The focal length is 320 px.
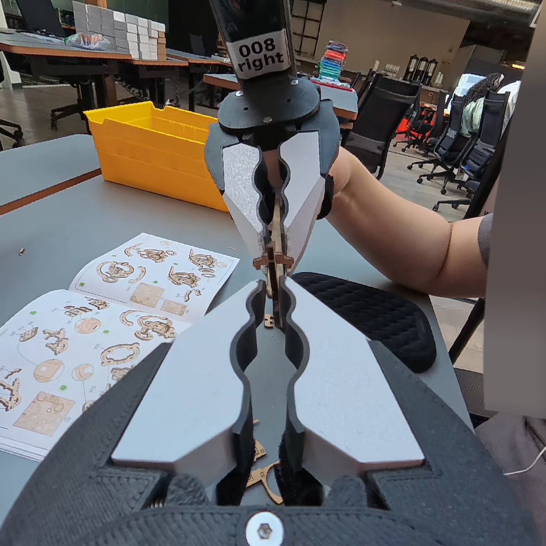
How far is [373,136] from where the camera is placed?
240.1 cm

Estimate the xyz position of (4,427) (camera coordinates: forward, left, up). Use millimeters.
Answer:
(202, 177, -103)

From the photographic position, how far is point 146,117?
684 millimetres

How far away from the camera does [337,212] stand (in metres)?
0.364

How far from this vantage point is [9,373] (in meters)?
0.231

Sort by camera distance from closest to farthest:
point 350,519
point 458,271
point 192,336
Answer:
point 350,519 → point 192,336 → point 458,271

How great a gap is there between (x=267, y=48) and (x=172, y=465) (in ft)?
0.822

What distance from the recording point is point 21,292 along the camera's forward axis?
31.5 centimetres

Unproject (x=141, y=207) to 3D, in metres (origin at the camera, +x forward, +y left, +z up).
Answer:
(0.522, 0.206, 0.100)

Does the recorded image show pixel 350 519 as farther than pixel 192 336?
No

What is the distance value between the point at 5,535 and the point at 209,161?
0.209 m

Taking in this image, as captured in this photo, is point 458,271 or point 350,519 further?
point 458,271

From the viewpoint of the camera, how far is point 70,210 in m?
0.470

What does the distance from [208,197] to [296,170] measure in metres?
0.378

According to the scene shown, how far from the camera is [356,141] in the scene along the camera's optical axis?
235.1 centimetres

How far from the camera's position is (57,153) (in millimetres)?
648

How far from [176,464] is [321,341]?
0.167ft

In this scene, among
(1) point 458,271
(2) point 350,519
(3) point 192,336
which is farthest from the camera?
(1) point 458,271

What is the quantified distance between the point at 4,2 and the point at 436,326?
628.0 cm

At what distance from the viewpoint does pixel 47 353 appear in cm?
24.7

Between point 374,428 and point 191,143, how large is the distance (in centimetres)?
51.5

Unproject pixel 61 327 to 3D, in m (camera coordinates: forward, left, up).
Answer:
(0.268, 0.179, -0.047)
